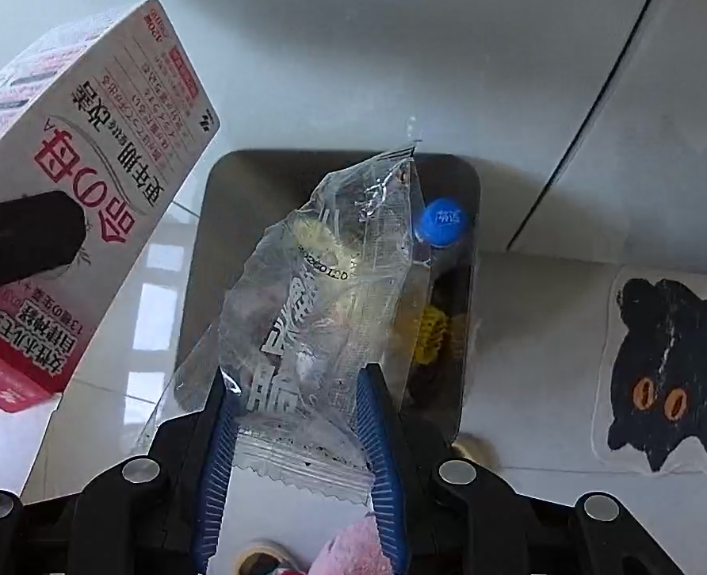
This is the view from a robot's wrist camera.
Locate a blue bottle cap with one point.
Answer: x=440, y=219
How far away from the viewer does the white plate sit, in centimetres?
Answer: No white plate in view.
Less than 100 cm from the camera: is that where the spot at x=325, y=519 is? (Y/N)
Answer: Y.
Tell me which of the spot at x=530, y=165 and the spot at x=540, y=434 sits nearer to the lens.
Answer: spot at x=530, y=165
